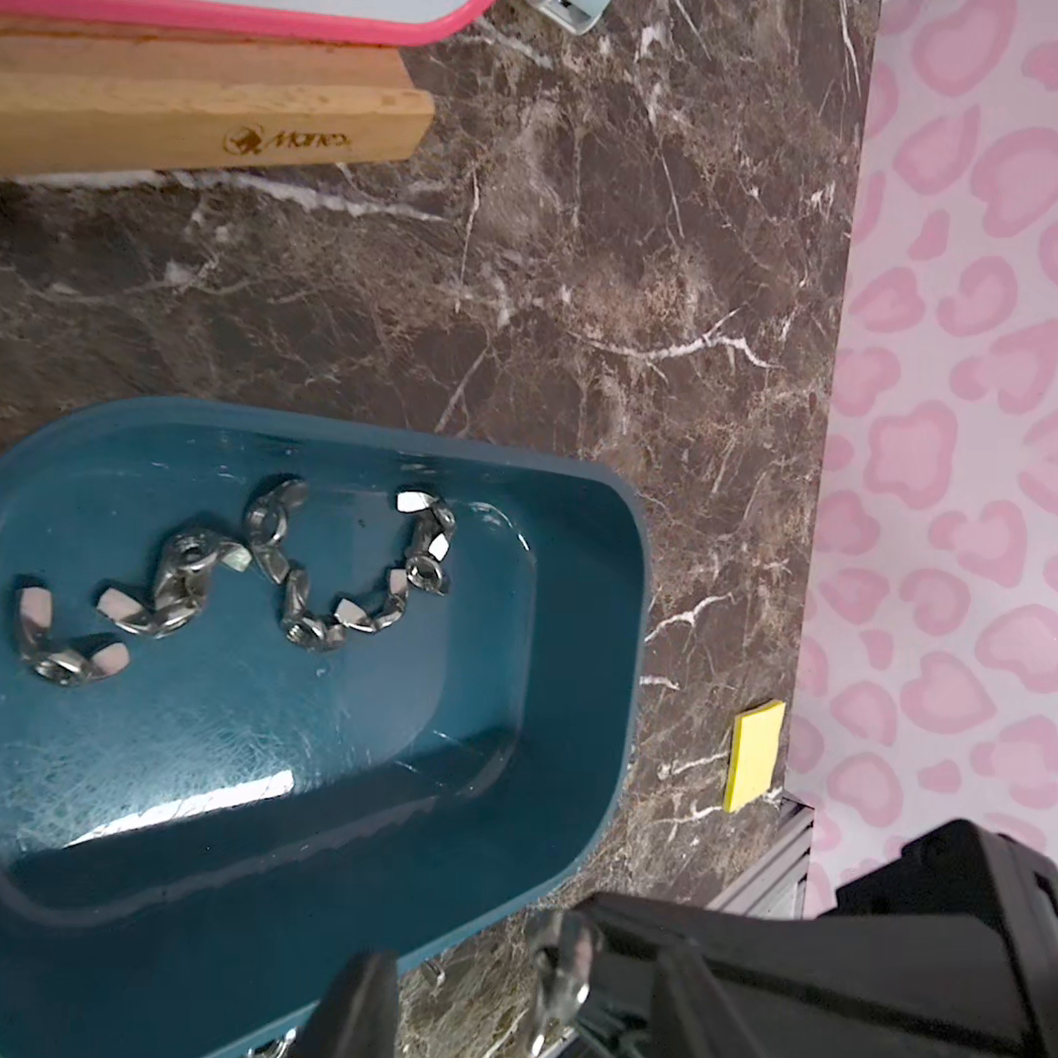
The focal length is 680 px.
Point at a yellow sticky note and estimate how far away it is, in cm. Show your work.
Position in the image: (758, 725)
Edges: (743, 805), (762, 705)
Size in pixels = sqrt((762 - 743)**2 + (805 - 705)**2) = 102 px
Physical size ~ 8.1 cm
Distance from the camera = focal length * physical size / size in pixels = 680 * 8.1 / 102 = 54.0 cm
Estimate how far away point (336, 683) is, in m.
0.263
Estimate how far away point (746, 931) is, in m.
0.116
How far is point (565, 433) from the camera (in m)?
0.340
